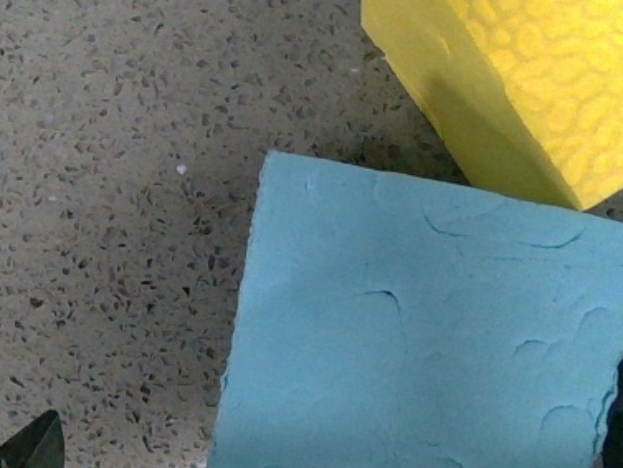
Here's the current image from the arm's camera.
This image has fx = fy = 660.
> My fingers vs the yellow cube @ (x=575, y=23): how far apart, left to right?
3.3 cm to the right
> How far away is the marked blue block @ (x=433, y=329) from the hand's fingertips?
Roughly 2.3 cm
> How far must I push the gripper forward so the fingertips line up with the yellow cube @ (x=575, y=23)?
Roughly 1.7 cm
> Tell me whether the yellow cube @ (x=575, y=23) is above or below the gripper axis in the wrist view, and how far.
5.6 cm up
